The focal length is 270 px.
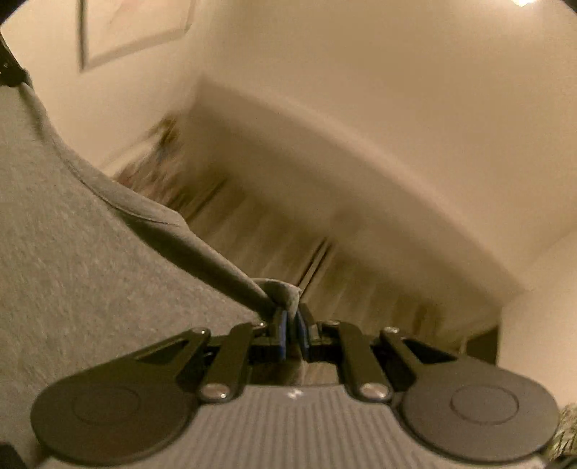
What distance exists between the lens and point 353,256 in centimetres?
252.6

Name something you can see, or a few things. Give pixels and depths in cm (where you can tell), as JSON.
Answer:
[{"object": "ceiling", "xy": [396, 90], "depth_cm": 132.3}, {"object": "grey garment", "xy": [72, 252]}]

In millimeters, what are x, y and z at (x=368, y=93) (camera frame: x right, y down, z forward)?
(453, -963, 1421)

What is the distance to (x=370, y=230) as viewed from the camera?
2.190 meters

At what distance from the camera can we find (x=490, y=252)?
169.8 centimetres

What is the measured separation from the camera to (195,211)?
2387mm

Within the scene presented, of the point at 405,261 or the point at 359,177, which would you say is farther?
the point at 405,261

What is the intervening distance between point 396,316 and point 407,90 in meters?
2.002

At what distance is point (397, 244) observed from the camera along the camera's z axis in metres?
2.150

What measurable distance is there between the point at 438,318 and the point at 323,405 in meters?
2.949

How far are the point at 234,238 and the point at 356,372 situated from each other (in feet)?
7.803

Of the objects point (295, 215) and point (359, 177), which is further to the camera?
point (295, 215)

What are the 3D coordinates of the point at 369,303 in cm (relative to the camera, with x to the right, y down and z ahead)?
(70.1, 50.3, 243.8)

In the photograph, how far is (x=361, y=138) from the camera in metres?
1.663

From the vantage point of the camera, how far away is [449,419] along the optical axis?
41 millimetres

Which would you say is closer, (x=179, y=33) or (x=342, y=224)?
(x=179, y=33)

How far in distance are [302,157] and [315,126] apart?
29.3 cm

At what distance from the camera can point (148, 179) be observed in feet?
5.769
